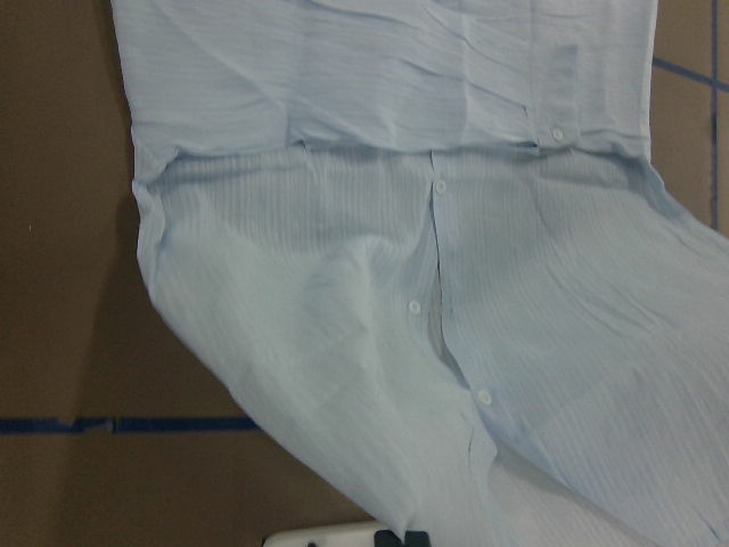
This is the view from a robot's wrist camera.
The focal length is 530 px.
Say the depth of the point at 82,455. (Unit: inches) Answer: 14.0 inches
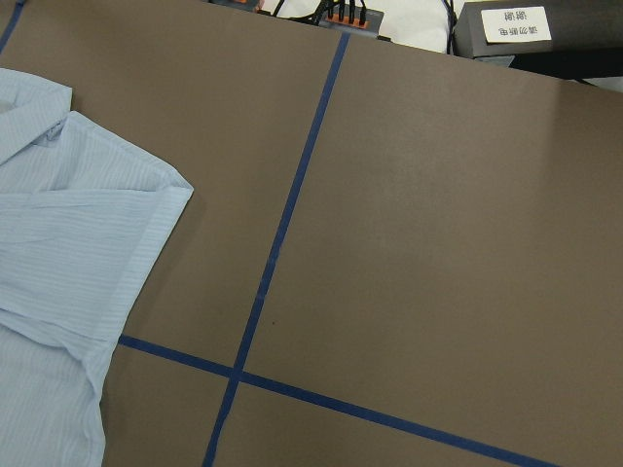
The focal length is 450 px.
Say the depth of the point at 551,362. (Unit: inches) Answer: 17.0 inches
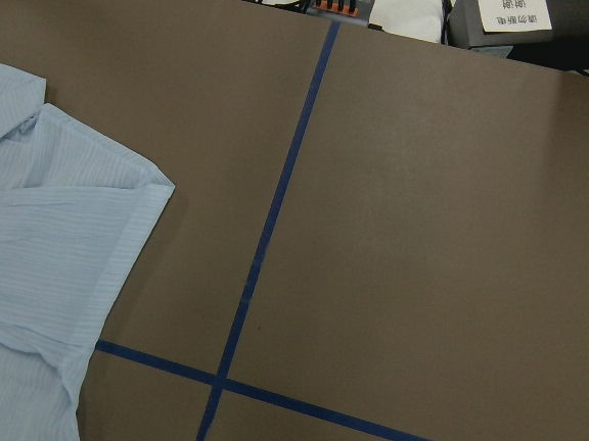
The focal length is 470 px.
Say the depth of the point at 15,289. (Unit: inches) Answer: 18.3 inches
